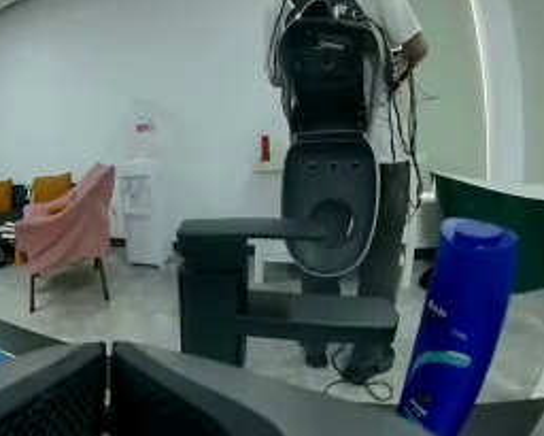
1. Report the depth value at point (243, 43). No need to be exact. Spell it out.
two hundred twenty-eight centimetres
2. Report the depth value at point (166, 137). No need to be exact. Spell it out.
two hundred forty-five centimetres
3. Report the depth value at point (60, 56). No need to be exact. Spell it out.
two hundred twenty-seven centimetres
